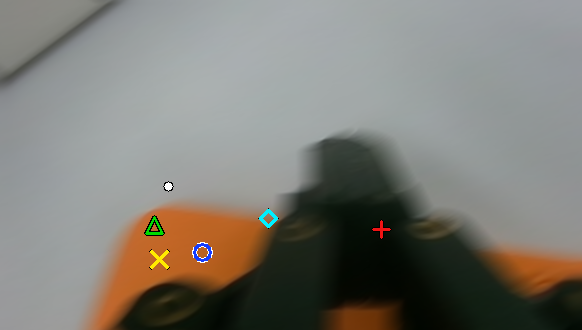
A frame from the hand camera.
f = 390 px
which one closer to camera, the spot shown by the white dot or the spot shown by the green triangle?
The spot shown by the green triangle
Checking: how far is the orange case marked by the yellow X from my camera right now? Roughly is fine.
About 11 centimeters
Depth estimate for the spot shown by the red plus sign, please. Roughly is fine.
About 8 centimeters
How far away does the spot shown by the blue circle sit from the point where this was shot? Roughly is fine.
About 10 centimeters
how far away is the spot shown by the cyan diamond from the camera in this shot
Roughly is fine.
About 10 centimeters
